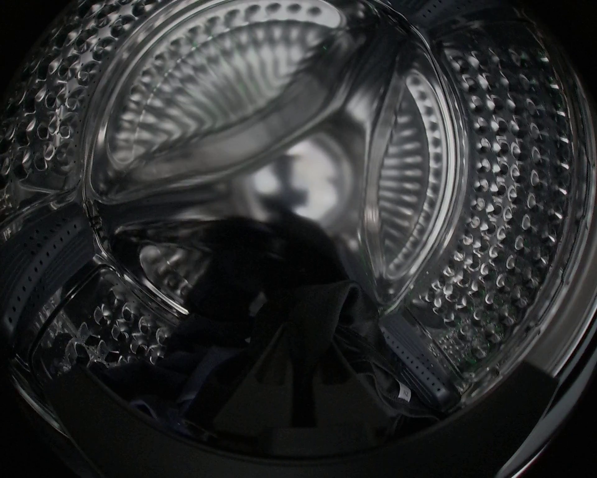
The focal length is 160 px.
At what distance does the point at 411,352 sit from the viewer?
160mm

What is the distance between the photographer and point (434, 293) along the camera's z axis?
7.84 inches

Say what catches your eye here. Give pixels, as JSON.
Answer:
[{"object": "perforated drum", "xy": [510, 186]}]

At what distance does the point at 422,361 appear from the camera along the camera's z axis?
0.14 meters
